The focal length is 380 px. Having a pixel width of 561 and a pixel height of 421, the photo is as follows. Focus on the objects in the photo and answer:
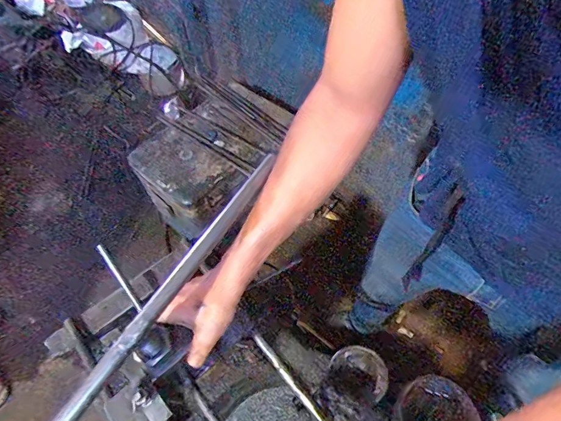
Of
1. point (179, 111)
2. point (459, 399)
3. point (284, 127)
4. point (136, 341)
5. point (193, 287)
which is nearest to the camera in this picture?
point (136, 341)

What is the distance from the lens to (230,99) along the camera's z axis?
133.7 centimetres

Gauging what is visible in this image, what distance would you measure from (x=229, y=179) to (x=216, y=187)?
0.196 ft

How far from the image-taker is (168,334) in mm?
424

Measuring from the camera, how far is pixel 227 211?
1.391ft

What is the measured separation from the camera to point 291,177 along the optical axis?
422mm

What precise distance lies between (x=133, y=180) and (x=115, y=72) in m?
0.994

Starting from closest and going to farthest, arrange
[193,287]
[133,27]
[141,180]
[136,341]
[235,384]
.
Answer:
[136,341] < [193,287] < [235,384] < [141,180] < [133,27]

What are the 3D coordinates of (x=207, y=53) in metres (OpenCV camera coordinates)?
(-0.304, -0.647, 1.565)

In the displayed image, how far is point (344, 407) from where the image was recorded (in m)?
0.562

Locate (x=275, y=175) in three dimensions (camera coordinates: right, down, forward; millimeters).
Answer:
(-6, -40, 435)

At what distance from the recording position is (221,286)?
0.425 m

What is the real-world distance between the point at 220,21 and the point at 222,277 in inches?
47.59

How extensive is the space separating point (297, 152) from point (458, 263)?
0.302 meters

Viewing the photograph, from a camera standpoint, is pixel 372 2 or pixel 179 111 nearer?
pixel 372 2

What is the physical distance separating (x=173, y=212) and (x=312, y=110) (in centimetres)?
98.9

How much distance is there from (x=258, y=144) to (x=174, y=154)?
275mm

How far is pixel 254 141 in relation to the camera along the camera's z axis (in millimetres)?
1270

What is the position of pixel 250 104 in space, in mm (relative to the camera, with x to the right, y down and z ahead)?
(-105, -369, 1311)

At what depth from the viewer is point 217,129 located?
123.2 cm

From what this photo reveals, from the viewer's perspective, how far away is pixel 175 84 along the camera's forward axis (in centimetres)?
180.6

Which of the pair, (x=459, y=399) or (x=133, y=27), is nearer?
(x=459, y=399)

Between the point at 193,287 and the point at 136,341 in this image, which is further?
the point at 193,287
